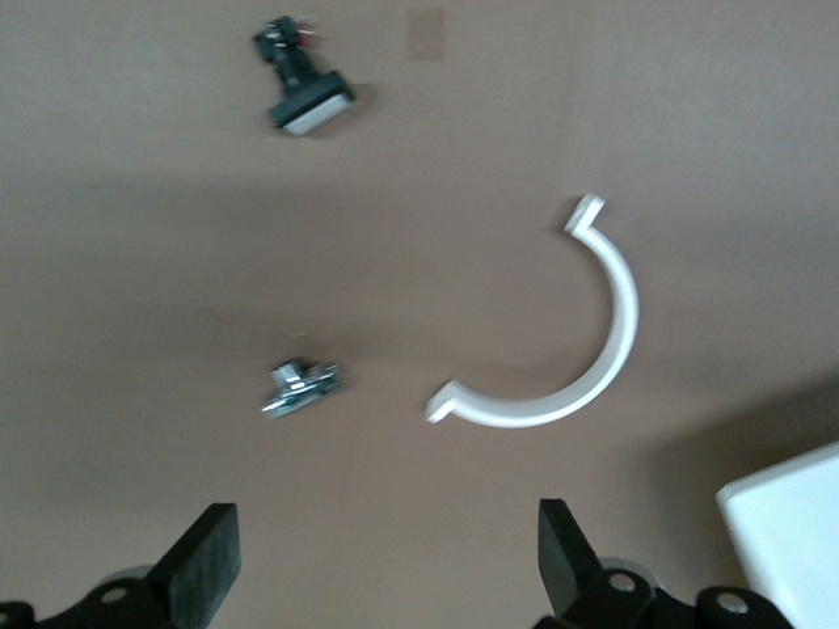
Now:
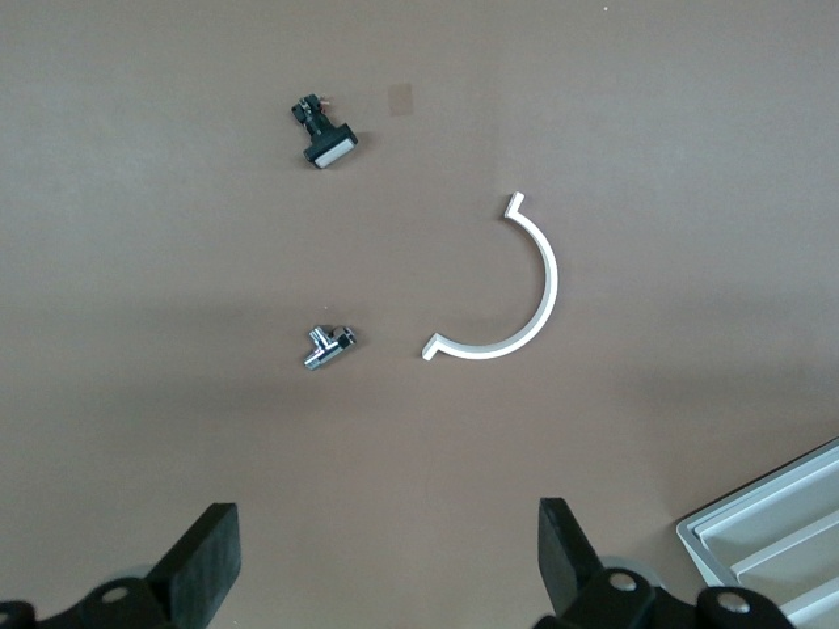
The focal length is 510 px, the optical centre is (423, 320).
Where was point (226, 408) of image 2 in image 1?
[162, 452]
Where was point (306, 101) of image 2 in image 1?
[276, 27]
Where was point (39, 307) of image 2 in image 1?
out of view
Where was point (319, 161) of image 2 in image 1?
[293, 127]
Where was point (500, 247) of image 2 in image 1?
[554, 271]
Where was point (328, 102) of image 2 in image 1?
[312, 32]
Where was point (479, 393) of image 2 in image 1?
[501, 461]
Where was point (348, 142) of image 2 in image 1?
[340, 99]
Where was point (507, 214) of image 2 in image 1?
[572, 228]
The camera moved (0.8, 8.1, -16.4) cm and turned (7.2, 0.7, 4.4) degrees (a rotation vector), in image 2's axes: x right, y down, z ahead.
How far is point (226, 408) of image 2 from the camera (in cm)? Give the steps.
In image 1: (162, 452)
Lens distortion: small
Without the rotation = (162, 452) rotated by (-7.2, -0.7, -4.4) degrees = (156, 545)
Disparity in y = 545 - 408 = 137 px
Pixels from centre = 545 - 320 = 225 px
Depth = (focal length * move down - pixels from centre * move ahead) / disparity = (510 * 8.1 - 225 * (-16.4)) / 137 = (4131 - (-3690)) / 137 = 7821 / 137 = 57.1 cm
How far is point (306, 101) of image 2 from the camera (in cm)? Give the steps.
In image 1: (276, 27)
Lens distortion: small
Without the rotation = (276, 27) rotated by (-7.2, -0.7, -4.4) degrees = (260, 117)
Disparity in x = 260 - 306 = -46 px
Pixels from centre = 260 - 423 = -163 px
Depth = (focal length * move right - pixels from centre * move ahead) / disparity = (510 * 0.8 - (-163) * (-16.4)) / (-46) = (408 - 2673.2) / (-46) = -2265.2 / (-46) = 49.2 cm
